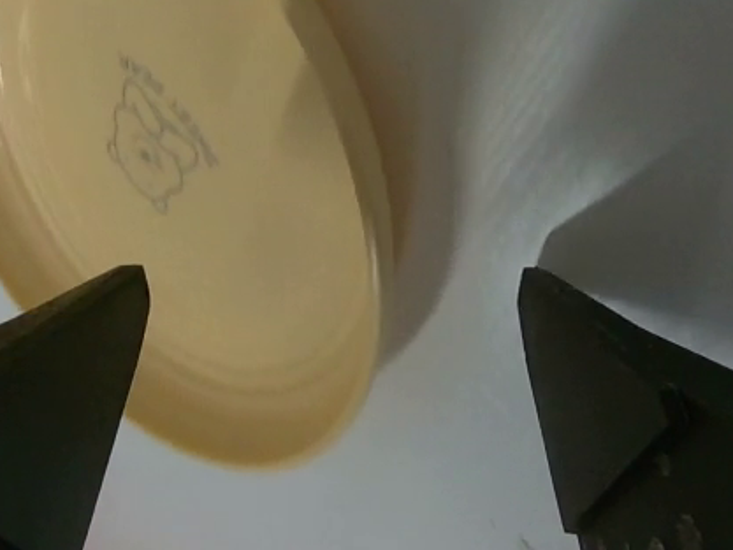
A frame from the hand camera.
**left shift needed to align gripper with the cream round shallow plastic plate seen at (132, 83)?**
yep

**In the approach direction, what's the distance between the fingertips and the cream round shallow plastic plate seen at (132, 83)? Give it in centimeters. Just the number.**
7.5

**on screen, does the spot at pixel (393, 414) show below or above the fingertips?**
below

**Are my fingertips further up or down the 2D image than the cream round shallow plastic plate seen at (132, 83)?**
down

